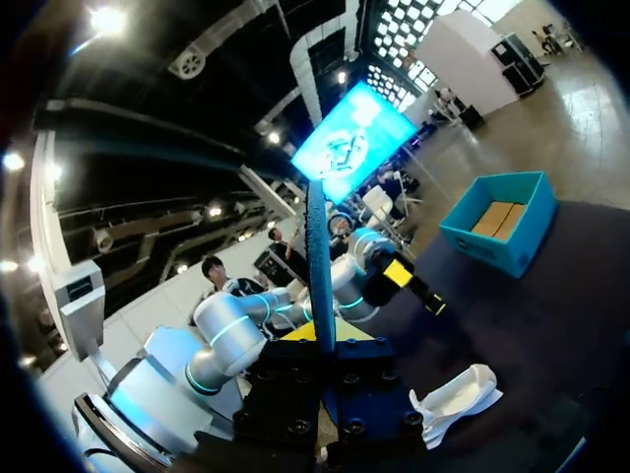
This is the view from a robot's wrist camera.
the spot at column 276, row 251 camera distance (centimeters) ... 476.9
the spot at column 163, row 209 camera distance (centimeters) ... 367.8
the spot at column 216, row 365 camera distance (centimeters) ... 38.3
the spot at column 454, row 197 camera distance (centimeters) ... 265.6
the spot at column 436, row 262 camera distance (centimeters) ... 79.7
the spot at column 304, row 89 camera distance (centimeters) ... 465.4
